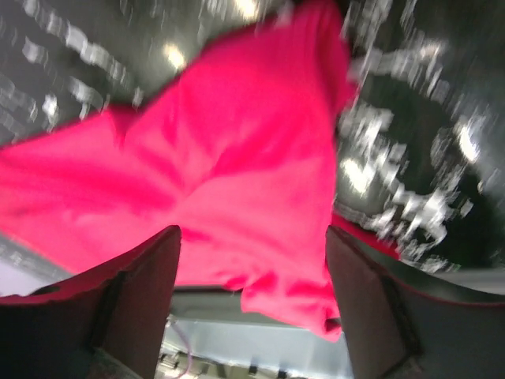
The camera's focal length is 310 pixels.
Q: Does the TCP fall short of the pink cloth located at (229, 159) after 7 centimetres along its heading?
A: no
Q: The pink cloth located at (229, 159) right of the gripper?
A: no
